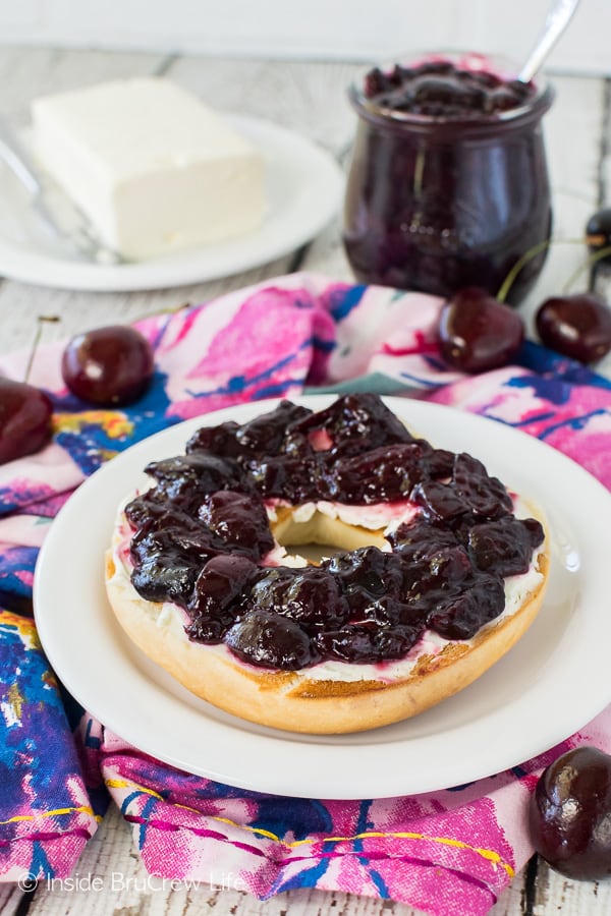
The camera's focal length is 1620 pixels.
Operator: How wide should I open the fingers to get around the block of cream cheese in cm? Digits only.
Robot: 6.5
Operator: Is the bagel more than 9 centimeters in width?
Robot: Yes
Operator: gripper aperture needed for the glass jar of cherry preserves at [447, 176] in cm? Digits only.
Robot: 8.0
Operator: What's your best estimate of how long the glass jar rim is in cm? Digits only.
Robot: 6.6
Operator: What's the dark red cherry at [108, 365]'s width in cm? Digits only.
Robot: 2.5
